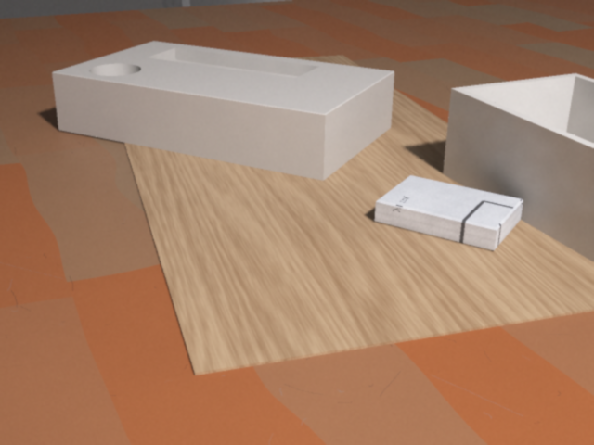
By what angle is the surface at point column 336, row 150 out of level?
90 degrees
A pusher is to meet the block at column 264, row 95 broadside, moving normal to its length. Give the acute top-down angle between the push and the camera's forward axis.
26 degrees
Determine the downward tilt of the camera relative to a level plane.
25 degrees
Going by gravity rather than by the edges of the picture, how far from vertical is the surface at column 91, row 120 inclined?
0 degrees
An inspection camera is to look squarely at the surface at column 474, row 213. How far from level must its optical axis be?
90 degrees
